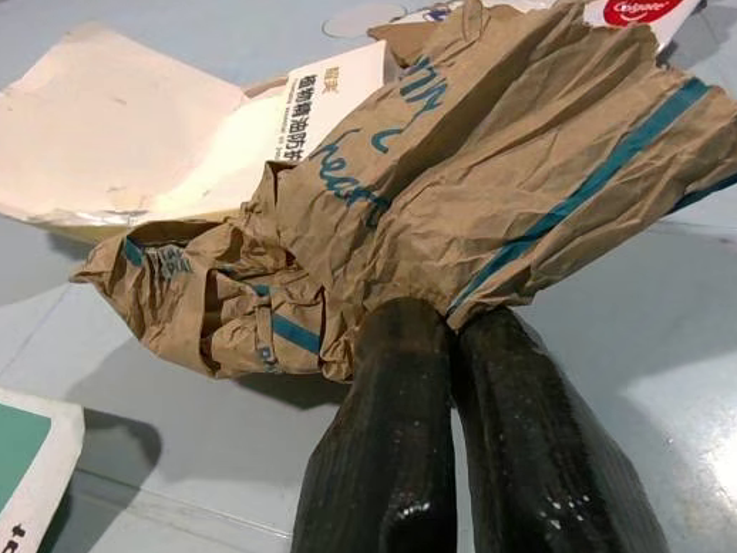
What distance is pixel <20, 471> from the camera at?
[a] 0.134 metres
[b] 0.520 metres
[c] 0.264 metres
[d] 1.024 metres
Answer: a
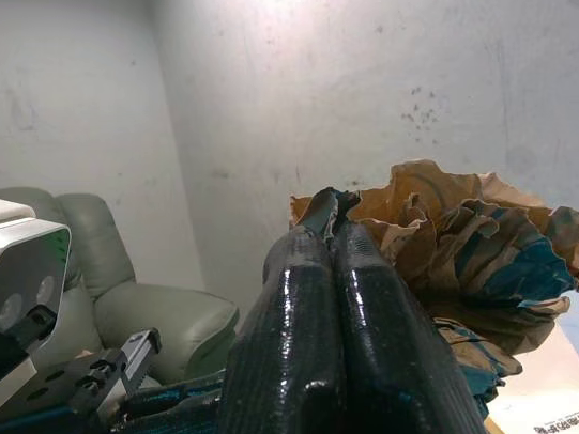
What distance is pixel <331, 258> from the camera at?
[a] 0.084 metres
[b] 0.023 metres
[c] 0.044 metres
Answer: a
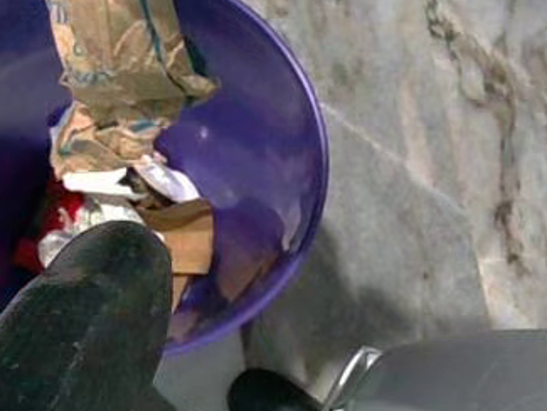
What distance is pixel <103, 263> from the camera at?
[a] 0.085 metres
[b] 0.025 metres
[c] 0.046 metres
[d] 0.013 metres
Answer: a
